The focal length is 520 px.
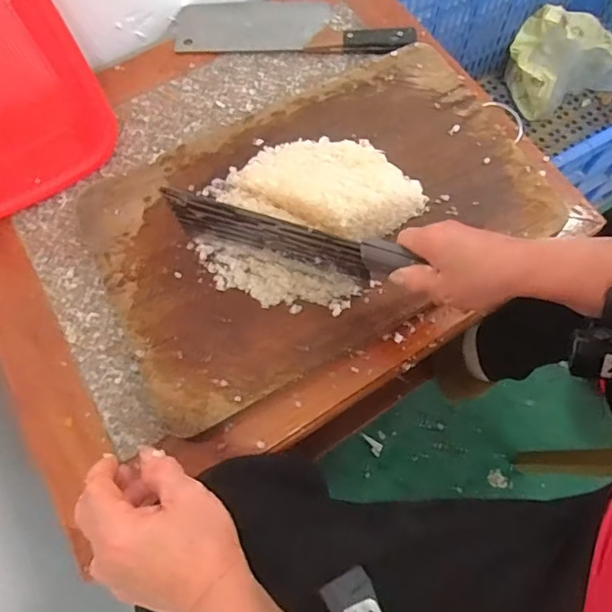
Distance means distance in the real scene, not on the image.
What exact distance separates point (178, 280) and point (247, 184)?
0.117 m

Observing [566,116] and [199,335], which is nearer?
[199,335]

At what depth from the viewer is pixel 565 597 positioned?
33.9 cm

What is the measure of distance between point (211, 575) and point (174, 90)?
0.539 metres

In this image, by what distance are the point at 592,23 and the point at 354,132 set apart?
33.55 inches

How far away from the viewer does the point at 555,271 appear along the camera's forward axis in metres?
0.324

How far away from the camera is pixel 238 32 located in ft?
2.123

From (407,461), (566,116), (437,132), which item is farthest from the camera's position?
(566,116)

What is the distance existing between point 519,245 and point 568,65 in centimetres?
96.3

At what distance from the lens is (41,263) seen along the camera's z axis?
0.570m

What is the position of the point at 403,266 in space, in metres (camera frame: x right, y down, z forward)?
(0.076, -0.031, 0.397)

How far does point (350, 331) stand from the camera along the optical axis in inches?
18.97

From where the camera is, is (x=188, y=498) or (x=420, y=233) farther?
(x=420, y=233)

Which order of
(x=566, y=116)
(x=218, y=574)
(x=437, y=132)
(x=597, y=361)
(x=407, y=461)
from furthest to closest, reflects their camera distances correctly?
(x=566, y=116) → (x=407, y=461) → (x=437, y=132) → (x=597, y=361) → (x=218, y=574)

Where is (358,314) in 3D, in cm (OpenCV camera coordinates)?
(5.0, 0.6, 48.5)

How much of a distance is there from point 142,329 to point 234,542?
0.771 feet

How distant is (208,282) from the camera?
1.682ft

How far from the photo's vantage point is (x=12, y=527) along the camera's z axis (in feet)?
1.789

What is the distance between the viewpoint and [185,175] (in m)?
0.558

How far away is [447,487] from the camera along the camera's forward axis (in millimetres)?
859

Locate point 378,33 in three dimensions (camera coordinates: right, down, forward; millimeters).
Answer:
(90, -337, 617)

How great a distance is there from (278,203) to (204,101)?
0.210 m

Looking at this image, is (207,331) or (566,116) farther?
(566,116)
